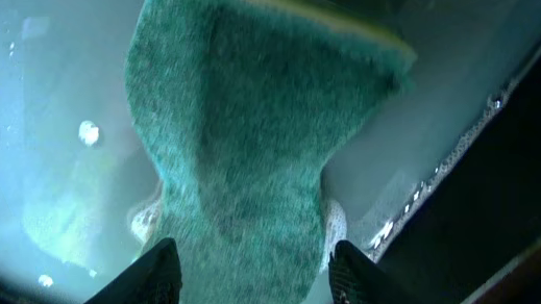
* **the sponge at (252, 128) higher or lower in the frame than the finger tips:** Higher.
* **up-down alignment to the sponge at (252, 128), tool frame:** 3.4 centimetres up.
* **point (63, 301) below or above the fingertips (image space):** Below.
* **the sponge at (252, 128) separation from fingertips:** 3.6 centimetres.
